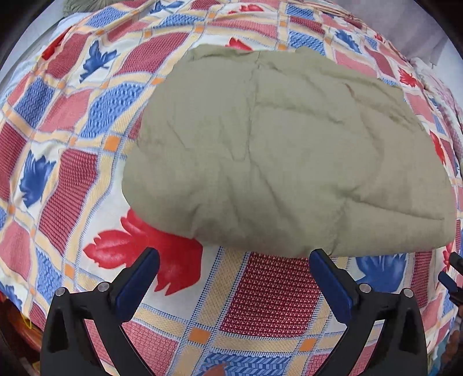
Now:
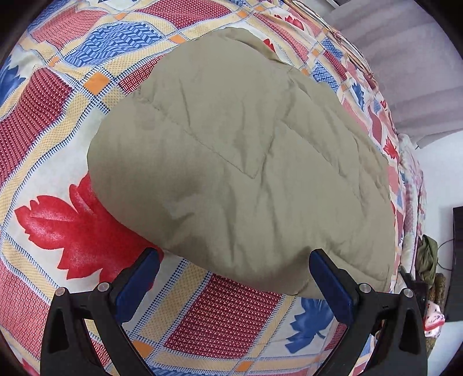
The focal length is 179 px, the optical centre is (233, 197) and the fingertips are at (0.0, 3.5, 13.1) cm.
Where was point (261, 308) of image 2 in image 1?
[311, 279]
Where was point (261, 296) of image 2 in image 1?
[307, 266]
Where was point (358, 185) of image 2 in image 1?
[364, 126]
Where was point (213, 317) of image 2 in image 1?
[262, 295]
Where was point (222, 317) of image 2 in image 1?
[272, 294]
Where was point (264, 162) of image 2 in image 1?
[248, 145]
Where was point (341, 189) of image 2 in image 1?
[340, 136]
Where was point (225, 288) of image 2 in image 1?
[266, 265]
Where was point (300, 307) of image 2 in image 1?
[358, 270]
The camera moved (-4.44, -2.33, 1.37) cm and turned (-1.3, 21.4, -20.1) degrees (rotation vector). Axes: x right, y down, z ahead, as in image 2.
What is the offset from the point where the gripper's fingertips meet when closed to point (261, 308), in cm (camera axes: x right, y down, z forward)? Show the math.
Same point in image 1: (311, 279)
Lens distortion: significant, but it mostly cancels in the depth
With the camera's turn undone = (311, 279) rotated by (1.3, -21.4, 20.1) degrees = (211, 279)
Disparity in x = 211 - 261 = -50 px
Pixels from centre = 211 - 233 = -22 px
Depth = (focal length * move right - pixels from centre * move ahead) / disparity = (179 * (-4.44) - (-22) * 1.37) / (-50) = (-794.76 - (-30.14)) / (-50) = -764.62 / (-50) = 15.3 cm
Right of the camera: about 2.8 cm
Down from the camera: about 11.1 cm
Offset = (right, down, depth) - fingertips = (2.8, 11.1, 15.3) - (0.0, 3.5, 13.1) = (2.8, 7.6, 2.2) cm
Would closing now pinch that exact spot? no
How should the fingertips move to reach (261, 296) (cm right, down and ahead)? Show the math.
Same point in image 1: (307, 266)
Lens distortion: significant, but it mostly cancels in the depth
With the camera's turn undone = (307, 266) rotated by (1.3, -21.4, 20.1) degrees = (212, 267)
Disparity in x = 212 - 261 = -49 px
Pixels from centre = 212 - 233 = -21 px
Depth = (focal length * move right - pixels from centre * move ahead) / disparity = (179 * (-4.44) - (-21) * 1.37) / (-49) = (-794.76 - (-28.77)) / (-49) = -765.99 / (-49) = 15.6 cm
Right of the camera: about 2.8 cm
Down from the camera: about 9.7 cm
Offset = (right, down, depth) - fingertips = (2.8, 9.7, 15.6) - (0.0, 3.5, 13.1) = (2.8, 6.2, 2.5) cm
Would closing now pinch that exact spot? no
